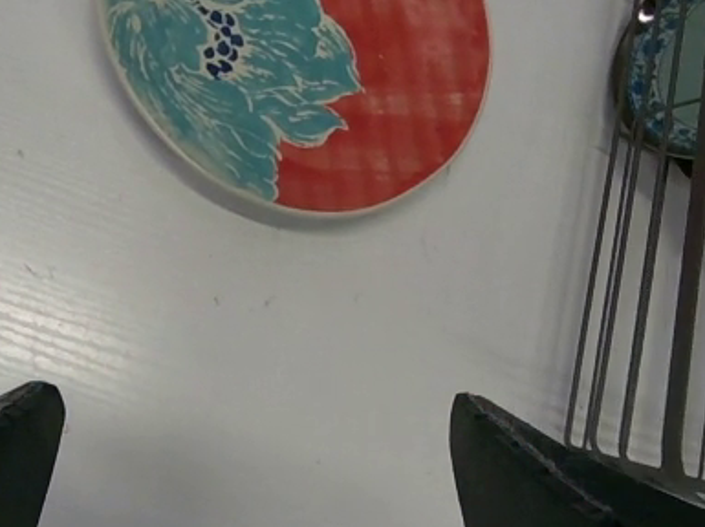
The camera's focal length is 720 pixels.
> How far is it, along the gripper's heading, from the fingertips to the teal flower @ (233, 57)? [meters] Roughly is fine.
0.25 meters
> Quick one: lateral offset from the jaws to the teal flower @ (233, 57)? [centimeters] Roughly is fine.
left 2 centimeters
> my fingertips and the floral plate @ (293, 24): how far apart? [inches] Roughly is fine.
11 inches
